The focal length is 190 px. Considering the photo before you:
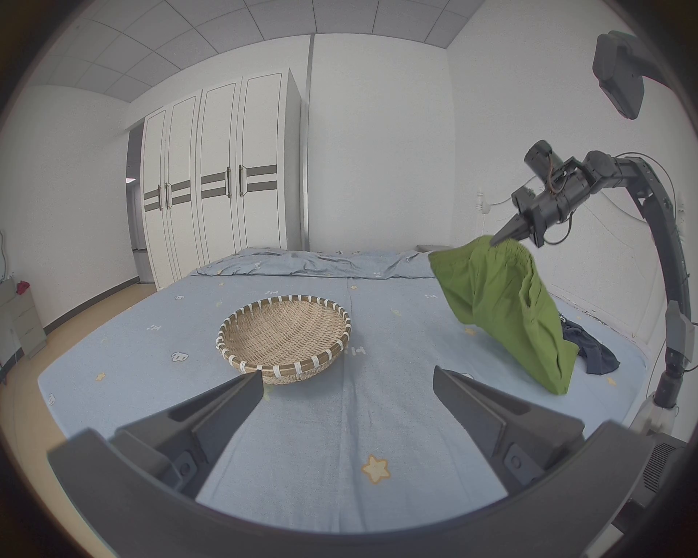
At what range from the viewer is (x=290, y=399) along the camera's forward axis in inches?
10.85

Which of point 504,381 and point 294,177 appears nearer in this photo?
point 504,381

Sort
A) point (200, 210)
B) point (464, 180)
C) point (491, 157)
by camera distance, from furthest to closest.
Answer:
point (464, 180), point (200, 210), point (491, 157)

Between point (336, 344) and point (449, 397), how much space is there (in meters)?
0.24

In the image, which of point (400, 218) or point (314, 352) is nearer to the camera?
point (314, 352)

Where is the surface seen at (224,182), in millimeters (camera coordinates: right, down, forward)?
(-959, -750, 1198)

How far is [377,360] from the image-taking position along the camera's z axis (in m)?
0.38

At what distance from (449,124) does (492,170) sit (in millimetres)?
919

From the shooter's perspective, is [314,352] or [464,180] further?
[464,180]

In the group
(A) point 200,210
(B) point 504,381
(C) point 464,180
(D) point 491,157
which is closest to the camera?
(B) point 504,381

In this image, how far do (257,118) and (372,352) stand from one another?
1682 millimetres

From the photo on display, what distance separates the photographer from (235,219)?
4.274 feet

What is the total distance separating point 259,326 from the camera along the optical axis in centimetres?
44.3

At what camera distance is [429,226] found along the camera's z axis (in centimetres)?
186.6

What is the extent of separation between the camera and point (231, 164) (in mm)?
1157

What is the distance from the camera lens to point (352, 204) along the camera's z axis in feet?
5.88

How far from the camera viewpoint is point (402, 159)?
165.6 cm

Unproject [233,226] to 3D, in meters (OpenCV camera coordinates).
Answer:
(-0.906, -0.416, 1.320)

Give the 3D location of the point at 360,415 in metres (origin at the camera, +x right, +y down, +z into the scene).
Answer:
(0.018, 0.211, 0.254)

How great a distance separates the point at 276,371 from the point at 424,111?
2.41 meters

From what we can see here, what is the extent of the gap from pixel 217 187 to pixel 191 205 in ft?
0.99

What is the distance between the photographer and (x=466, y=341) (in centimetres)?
42.0

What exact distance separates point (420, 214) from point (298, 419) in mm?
1994
